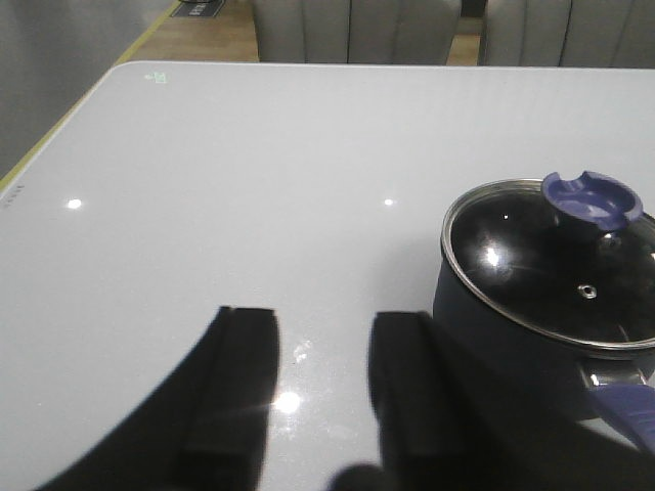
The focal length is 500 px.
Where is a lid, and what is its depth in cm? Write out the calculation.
Position in the image: (560, 258)
Endpoints: (548, 176), (548, 335)
Apparent span = 335 - 176 = 159 px
Real span ≈ 10.6 cm
Depth = focal length * real span / apparent span = 500 * 10.6 / 159 = 33.3 cm
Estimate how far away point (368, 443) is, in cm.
33.7
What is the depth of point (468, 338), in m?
0.35
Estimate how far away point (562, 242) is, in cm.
34.2
